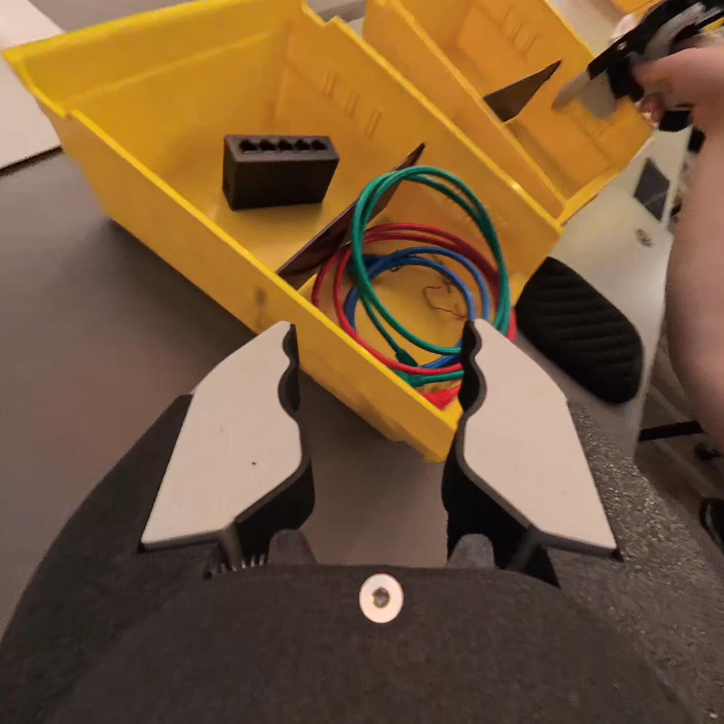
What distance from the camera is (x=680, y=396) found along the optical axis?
1.59 meters

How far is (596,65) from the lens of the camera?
1.172 feet

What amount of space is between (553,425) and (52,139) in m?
0.36

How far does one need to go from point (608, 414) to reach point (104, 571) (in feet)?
1.45

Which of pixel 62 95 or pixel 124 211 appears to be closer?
pixel 62 95

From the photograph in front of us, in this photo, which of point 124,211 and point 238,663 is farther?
point 124,211

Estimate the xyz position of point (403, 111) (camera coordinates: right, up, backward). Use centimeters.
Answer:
(3.5, 19.8, -27.2)

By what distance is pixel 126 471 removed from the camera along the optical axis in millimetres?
75

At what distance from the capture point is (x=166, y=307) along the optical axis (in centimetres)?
25.6

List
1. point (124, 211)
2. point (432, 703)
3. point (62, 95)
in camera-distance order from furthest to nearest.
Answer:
point (124, 211) → point (62, 95) → point (432, 703)

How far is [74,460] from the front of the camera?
0.21 metres

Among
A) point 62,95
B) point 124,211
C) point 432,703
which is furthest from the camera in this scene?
point 124,211

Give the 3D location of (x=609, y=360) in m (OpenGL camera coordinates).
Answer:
(0.274, 0.003, -0.375)

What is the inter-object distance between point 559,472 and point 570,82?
512 mm

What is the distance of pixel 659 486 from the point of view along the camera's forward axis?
52.68 inches

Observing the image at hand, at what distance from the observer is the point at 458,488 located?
72 millimetres

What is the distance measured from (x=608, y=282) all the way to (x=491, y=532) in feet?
1.70

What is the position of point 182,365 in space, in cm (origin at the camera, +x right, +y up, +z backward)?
(-11.7, -0.1, -24.8)

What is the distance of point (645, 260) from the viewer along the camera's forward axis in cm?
51.2

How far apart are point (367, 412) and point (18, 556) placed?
0.632 feet

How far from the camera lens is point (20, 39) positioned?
27.7 centimetres

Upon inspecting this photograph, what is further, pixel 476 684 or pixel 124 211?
pixel 124 211
